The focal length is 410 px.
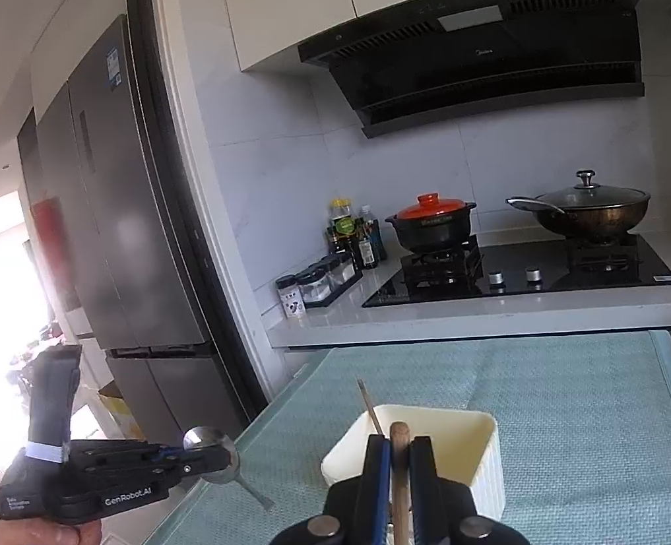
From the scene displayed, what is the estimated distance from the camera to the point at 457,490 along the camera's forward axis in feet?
0.275

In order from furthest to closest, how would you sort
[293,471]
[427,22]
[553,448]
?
[427,22] > [293,471] > [553,448]

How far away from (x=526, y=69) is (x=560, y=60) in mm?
103

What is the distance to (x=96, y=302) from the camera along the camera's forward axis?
4.741 feet

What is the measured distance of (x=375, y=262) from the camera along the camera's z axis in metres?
1.383

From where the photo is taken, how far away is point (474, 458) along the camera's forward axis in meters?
0.395

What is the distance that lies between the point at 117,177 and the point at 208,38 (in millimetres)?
483

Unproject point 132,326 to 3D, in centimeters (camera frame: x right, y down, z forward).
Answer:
(-74.2, 16.4, 133.2)

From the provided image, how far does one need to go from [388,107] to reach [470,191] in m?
0.383

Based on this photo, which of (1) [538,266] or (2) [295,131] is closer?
(1) [538,266]

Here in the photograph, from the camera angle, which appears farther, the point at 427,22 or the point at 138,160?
the point at 138,160

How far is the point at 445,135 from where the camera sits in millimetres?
1248

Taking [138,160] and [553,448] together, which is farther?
[138,160]

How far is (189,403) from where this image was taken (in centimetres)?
130.1

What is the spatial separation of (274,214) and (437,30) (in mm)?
690

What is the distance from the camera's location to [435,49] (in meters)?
0.991

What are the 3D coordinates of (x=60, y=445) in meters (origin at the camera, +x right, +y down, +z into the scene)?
(-0.168, 0.091, 0.184)

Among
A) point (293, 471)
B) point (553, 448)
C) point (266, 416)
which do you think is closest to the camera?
point (553, 448)

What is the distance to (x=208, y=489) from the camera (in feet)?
1.899

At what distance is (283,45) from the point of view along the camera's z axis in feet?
3.268

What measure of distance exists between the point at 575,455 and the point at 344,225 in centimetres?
105.3

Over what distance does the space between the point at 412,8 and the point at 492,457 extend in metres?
0.963

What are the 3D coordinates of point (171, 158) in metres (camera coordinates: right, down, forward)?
(-0.414, -0.296, 0.937)
